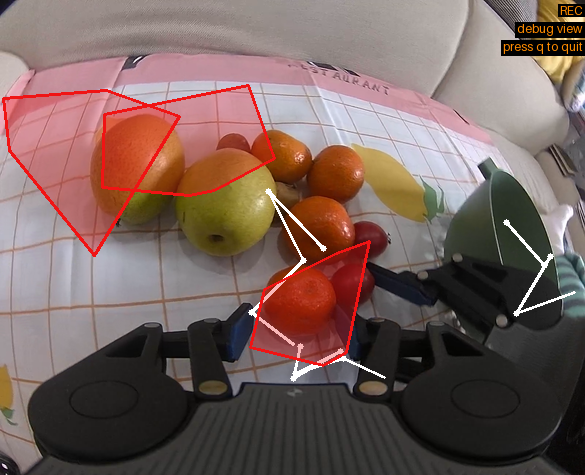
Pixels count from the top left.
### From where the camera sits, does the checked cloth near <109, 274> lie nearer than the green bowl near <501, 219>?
yes

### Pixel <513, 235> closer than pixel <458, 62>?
yes

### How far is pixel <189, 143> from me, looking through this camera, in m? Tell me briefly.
Somewhere near 0.204 m.

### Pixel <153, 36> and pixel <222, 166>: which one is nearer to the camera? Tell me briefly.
That would be pixel <222, 166>.

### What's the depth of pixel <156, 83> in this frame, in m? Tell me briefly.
I'd estimate 0.222 m.

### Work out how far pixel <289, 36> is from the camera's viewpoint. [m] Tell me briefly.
Around 0.313 m.

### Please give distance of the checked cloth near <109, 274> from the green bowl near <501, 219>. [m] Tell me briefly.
Close to 0.412 m.

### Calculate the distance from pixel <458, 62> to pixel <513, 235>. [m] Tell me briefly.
Close to 0.394 m.

